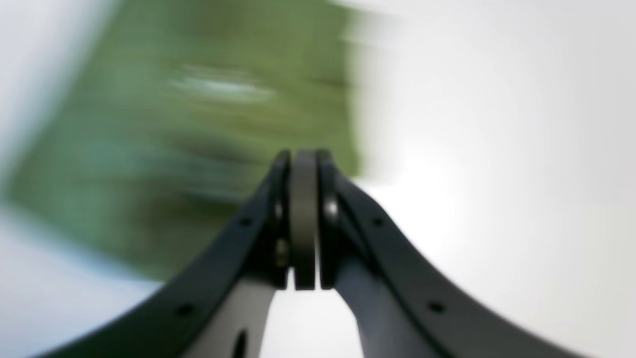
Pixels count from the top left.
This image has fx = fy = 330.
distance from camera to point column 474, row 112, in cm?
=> 28.4 cm
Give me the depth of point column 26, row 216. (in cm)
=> 24.5 cm
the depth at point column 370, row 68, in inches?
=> 10.9 in
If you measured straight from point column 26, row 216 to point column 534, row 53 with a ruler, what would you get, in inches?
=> 17.0 in
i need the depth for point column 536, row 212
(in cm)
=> 28.7 cm
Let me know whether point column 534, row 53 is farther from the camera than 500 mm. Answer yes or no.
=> no
